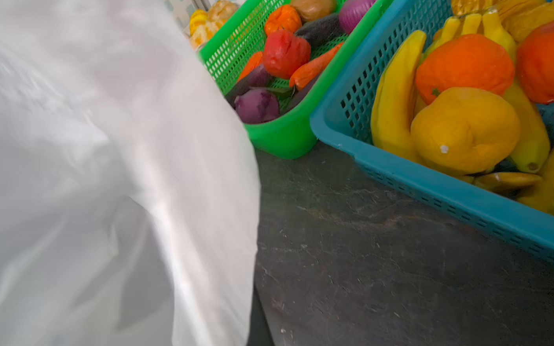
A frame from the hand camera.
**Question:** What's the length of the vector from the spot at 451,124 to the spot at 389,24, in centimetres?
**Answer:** 13.7 cm

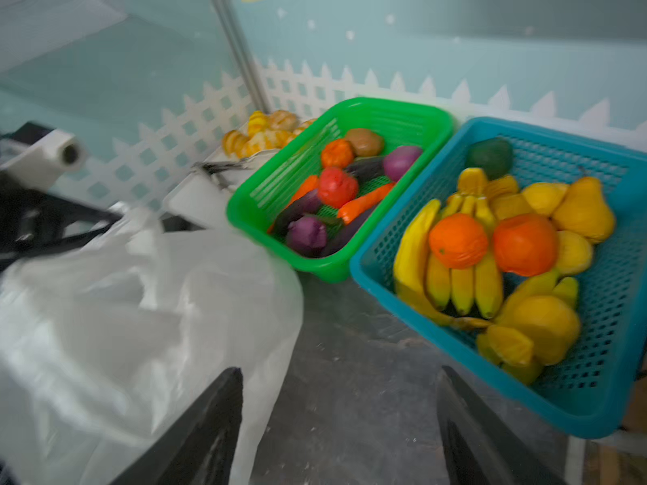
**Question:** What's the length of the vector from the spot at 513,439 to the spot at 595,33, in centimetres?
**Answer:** 44.9 cm

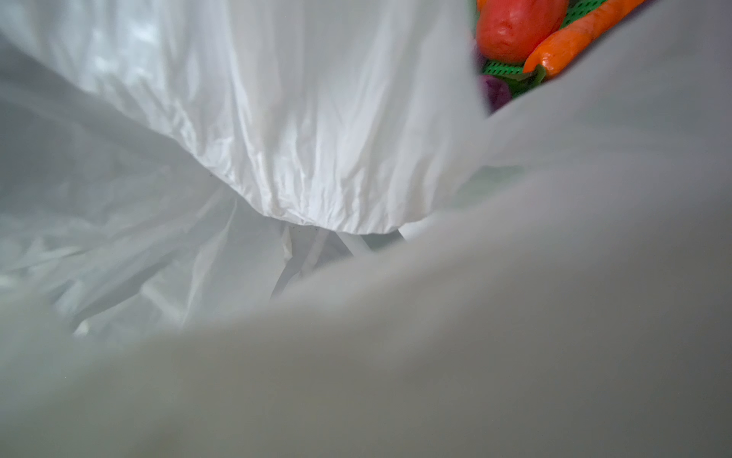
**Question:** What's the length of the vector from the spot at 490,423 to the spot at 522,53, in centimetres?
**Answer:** 28.9 cm

